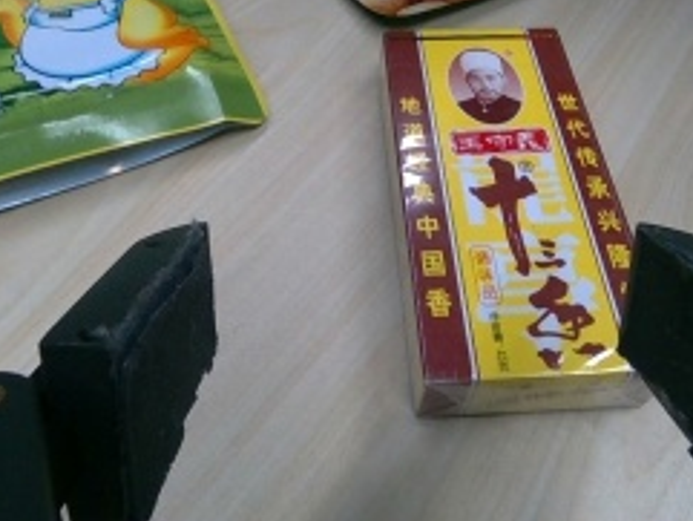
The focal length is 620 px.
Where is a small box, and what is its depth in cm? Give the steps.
Position in the image: (516, 248)
Edges: (400, 229), (620, 208)
Size in pixels = √((620 − 400)² + (229 − 208)²) = 221 px
Real size ≈ 5.9 cm
Distance = focal length × real size ÷ size in pixels = 620 × 5.9 ÷ 221 = 16.6 cm
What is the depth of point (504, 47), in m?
0.20
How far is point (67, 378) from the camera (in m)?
0.06
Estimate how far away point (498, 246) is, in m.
0.16
